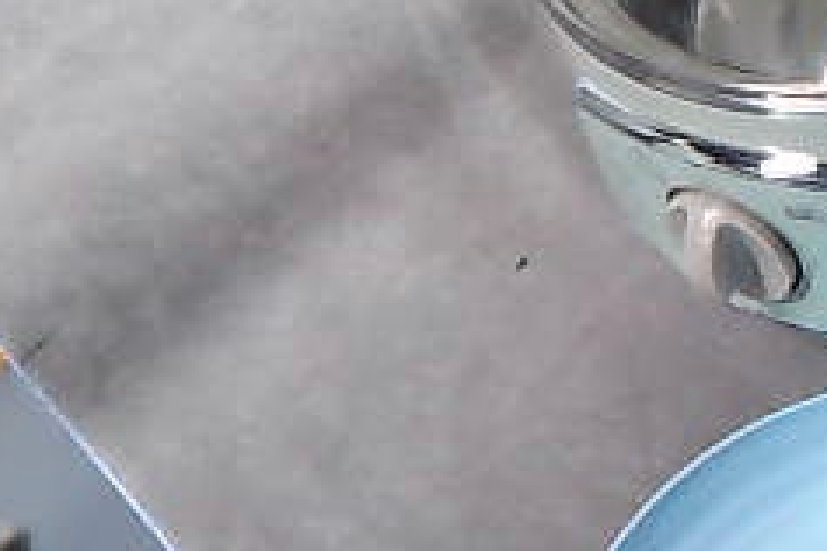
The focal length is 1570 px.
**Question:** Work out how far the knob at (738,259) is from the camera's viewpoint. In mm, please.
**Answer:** Around 401 millimetres.

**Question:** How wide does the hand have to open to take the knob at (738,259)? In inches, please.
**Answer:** roughly 1.5 inches

